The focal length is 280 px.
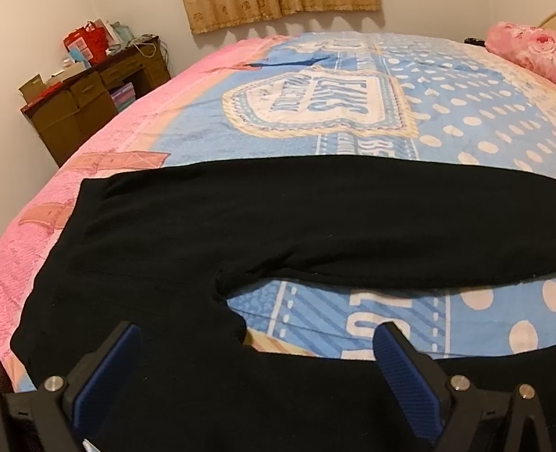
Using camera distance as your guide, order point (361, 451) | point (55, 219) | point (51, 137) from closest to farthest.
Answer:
point (361, 451)
point (55, 219)
point (51, 137)

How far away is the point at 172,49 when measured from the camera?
1.997 metres

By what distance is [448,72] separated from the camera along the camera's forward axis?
519mm

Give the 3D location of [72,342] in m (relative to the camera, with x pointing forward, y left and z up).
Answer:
(0.183, 0.183, -0.103)

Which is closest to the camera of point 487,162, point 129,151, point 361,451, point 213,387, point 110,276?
point 361,451

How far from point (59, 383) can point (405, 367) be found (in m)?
0.111

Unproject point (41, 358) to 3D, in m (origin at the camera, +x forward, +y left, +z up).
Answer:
(0.174, 0.229, -0.127)

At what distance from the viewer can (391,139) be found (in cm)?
32.4

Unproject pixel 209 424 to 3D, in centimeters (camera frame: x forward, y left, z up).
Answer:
(13.5, 4.0, -12.1)

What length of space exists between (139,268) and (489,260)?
0.298 meters

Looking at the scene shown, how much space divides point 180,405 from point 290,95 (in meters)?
0.482

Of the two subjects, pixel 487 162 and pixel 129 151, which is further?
pixel 129 151

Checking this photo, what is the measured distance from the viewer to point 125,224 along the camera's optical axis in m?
0.272

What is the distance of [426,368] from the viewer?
0.072m

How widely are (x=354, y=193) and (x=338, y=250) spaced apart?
7.0 cm

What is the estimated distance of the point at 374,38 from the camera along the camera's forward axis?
90.1 cm

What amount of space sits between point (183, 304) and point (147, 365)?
54mm

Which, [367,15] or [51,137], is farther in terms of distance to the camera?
[367,15]

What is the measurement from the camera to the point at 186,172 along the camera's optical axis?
1.011 ft

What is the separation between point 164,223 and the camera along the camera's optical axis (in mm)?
264

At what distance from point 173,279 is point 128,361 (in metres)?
0.132

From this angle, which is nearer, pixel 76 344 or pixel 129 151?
pixel 76 344

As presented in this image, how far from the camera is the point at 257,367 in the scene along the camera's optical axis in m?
0.154
